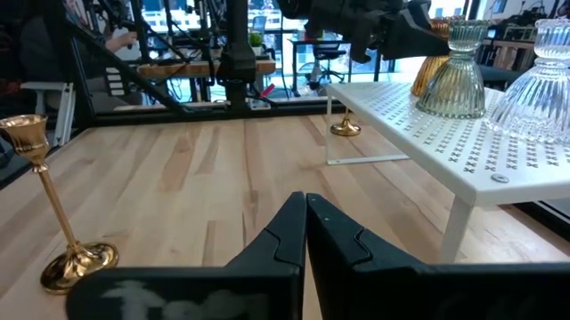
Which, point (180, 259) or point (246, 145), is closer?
point (180, 259)

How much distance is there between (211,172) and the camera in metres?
0.487

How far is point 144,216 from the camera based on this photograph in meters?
0.377

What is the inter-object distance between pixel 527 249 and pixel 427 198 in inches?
4.75

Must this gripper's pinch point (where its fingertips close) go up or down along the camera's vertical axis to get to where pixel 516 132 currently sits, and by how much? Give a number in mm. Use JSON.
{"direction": "up", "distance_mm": 41}

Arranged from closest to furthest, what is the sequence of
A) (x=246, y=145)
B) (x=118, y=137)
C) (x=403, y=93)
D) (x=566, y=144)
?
(x=566, y=144)
(x=403, y=93)
(x=246, y=145)
(x=118, y=137)

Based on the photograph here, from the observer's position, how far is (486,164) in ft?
0.651

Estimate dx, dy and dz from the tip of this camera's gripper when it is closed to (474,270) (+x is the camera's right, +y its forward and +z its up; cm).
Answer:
(1.3, -7.4, 0.5)

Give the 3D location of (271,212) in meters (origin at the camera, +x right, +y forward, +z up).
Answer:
(-0.017, 0.383, -0.071)

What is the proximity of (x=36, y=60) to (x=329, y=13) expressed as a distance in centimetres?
63.6

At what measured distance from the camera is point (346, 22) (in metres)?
0.404

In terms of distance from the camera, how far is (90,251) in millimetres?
302

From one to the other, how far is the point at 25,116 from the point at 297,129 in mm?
495

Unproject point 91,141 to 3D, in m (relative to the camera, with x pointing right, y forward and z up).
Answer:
(-0.413, 0.615, 0.036)

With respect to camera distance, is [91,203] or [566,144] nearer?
[566,144]

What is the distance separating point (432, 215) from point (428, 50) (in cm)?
20.6

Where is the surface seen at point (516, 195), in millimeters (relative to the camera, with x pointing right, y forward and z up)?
(141, 173, -22)

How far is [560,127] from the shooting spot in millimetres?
227

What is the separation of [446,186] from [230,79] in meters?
0.605

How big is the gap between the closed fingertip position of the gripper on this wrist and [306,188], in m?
0.325

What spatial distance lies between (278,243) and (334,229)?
0.017 m

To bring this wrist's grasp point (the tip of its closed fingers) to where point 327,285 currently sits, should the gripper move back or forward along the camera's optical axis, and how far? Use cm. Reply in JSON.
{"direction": "back", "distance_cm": 3.0}

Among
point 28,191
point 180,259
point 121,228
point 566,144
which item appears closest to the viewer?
point 566,144

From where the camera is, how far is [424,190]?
0.424 metres

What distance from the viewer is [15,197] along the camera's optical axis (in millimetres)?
418

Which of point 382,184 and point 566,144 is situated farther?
point 382,184

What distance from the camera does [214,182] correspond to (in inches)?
17.83
